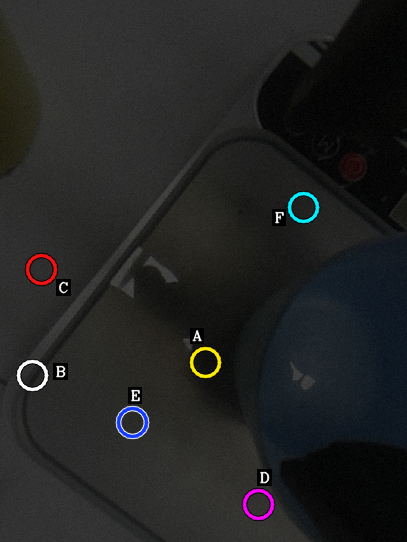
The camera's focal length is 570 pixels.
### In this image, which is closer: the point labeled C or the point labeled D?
The point labeled D.

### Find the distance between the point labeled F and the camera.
21.0 centimetres.

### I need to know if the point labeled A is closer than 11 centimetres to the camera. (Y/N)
N.

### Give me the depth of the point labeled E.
19.8 centimetres.

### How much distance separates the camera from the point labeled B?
19.6 centimetres.

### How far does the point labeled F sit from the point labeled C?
10.8 centimetres.

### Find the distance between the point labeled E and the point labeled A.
3.3 centimetres.

